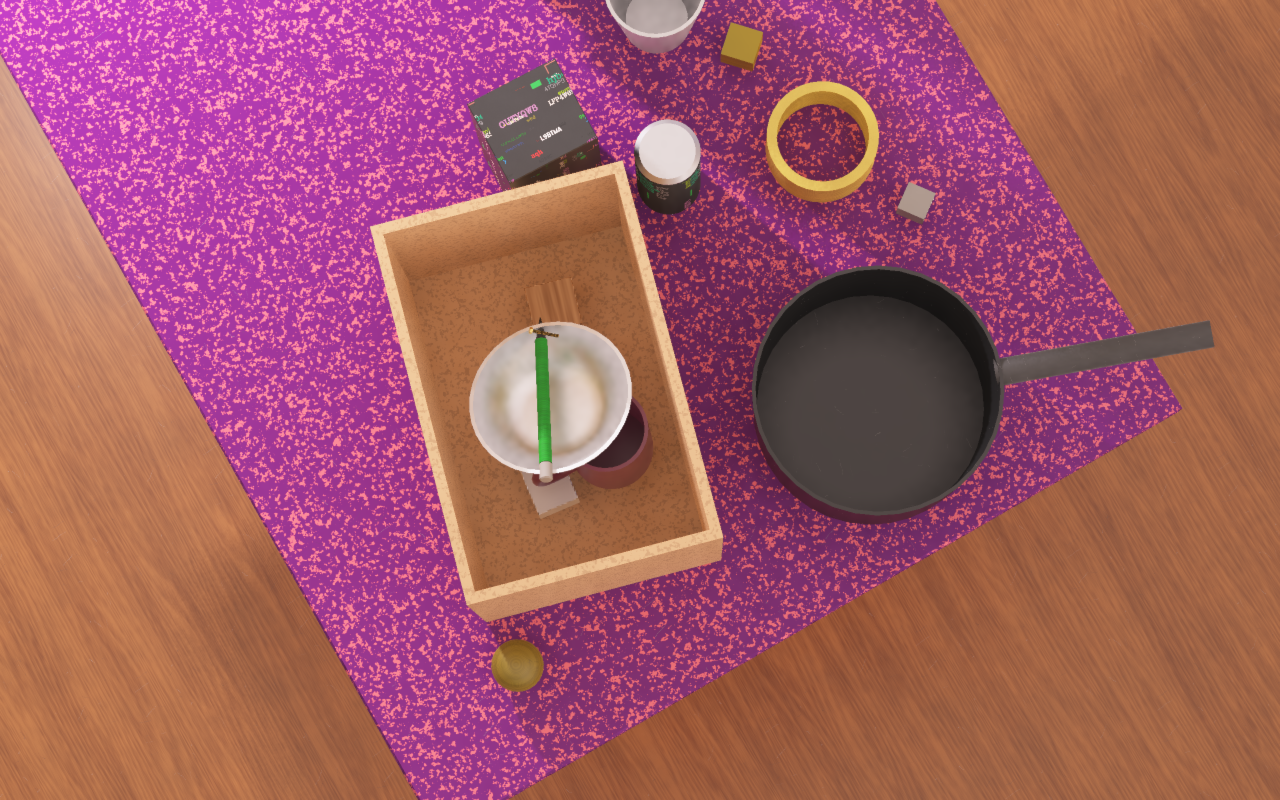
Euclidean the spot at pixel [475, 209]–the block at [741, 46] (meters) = 0.33
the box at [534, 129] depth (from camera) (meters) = 2.41
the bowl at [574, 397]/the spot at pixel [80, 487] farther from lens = spot at pixel [80, 487]
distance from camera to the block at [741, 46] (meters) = 2.59
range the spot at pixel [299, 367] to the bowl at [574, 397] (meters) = 0.26
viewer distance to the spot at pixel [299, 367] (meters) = 2.59
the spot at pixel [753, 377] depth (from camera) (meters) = 2.47
